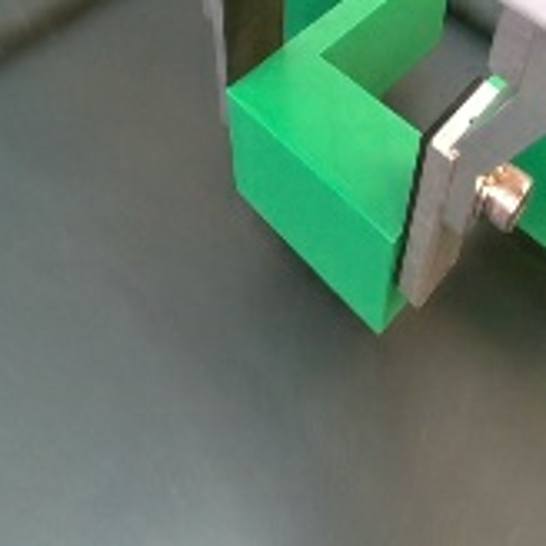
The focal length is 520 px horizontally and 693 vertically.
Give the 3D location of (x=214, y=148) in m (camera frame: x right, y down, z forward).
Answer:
(-0.023, -0.037, 0.210)

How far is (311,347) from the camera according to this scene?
16.4cm

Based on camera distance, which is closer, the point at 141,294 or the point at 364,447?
the point at 364,447

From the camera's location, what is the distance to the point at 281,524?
5.44 inches

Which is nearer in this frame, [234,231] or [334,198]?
[334,198]

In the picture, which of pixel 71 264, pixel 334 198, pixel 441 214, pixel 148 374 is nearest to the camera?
pixel 441 214

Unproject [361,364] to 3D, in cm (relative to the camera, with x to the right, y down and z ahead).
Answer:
(2.7, 2.1, 16.0)

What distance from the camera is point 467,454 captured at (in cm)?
14.5

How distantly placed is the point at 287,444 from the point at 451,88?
14.2cm

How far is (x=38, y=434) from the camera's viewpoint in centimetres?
15.4

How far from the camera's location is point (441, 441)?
14.7cm

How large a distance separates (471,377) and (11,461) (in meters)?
0.136

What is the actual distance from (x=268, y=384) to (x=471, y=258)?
3.10 inches

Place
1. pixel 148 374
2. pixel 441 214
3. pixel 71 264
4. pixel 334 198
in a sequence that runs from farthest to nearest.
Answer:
pixel 71 264, pixel 148 374, pixel 334 198, pixel 441 214

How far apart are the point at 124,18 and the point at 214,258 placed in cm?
12.7

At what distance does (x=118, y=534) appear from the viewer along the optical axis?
13.9cm

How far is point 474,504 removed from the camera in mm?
138

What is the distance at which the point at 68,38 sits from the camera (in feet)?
0.826

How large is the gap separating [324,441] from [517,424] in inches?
2.23

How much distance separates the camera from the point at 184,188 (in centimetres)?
20.0

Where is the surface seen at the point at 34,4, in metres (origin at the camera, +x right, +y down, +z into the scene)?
(-0.110, -0.093, 0.247)

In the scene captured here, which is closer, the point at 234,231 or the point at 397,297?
the point at 397,297

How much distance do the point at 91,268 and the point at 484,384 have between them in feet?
0.436
